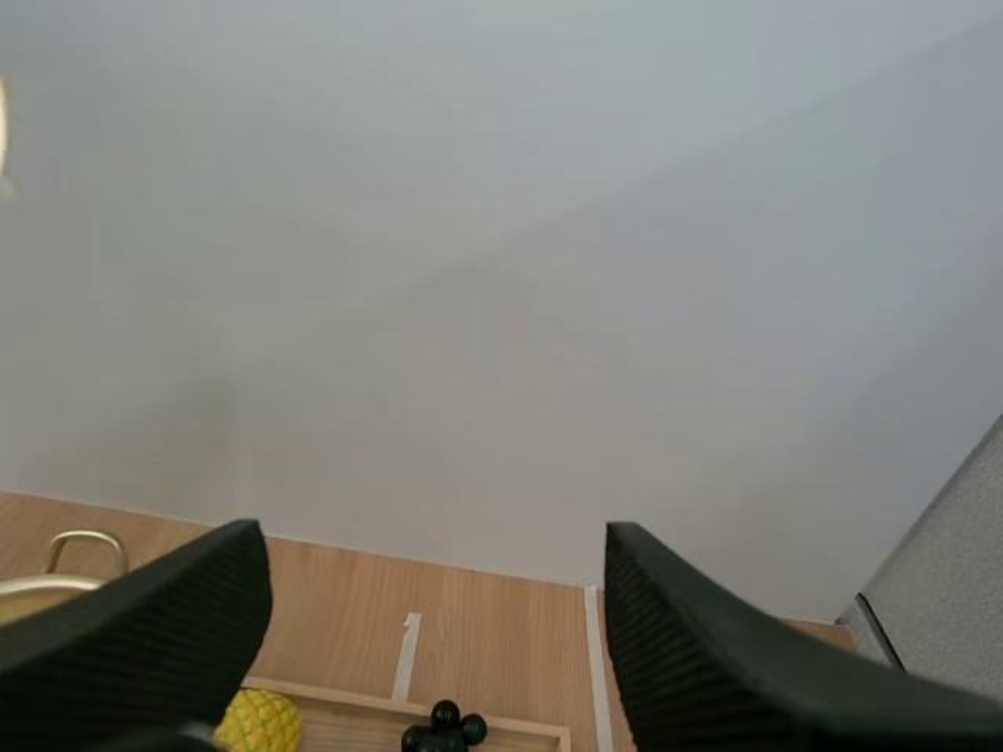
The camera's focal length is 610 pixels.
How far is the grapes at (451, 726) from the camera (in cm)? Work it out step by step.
Real size ≈ 5.3 cm
Opposite edges: (411, 726), (486, 726)
Size in pixels = 486 - 411 = 75 px
Distance from the camera = focal length · real size / size in pixels = 610 · 5.3 / 75 = 43.1 cm
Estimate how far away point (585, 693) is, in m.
0.499
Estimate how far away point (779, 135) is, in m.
0.361
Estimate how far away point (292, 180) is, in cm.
38.5
